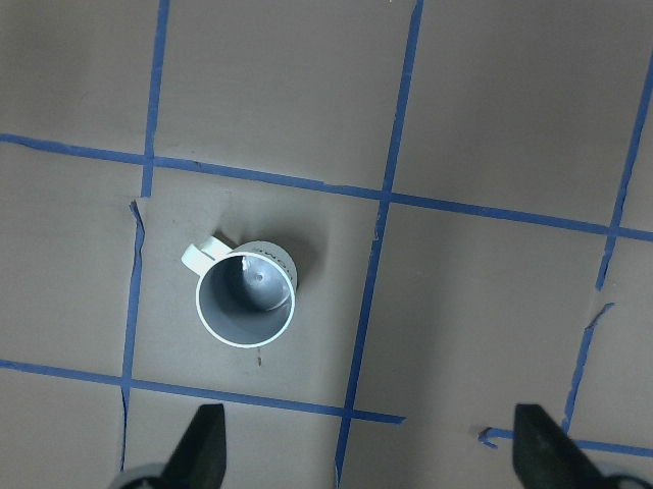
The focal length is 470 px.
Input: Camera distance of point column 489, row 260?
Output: approximately 491 mm
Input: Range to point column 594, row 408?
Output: approximately 518 mm
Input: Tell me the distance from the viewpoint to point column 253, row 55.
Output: approximately 456 mm
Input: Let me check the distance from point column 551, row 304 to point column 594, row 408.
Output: approximately 132 mm
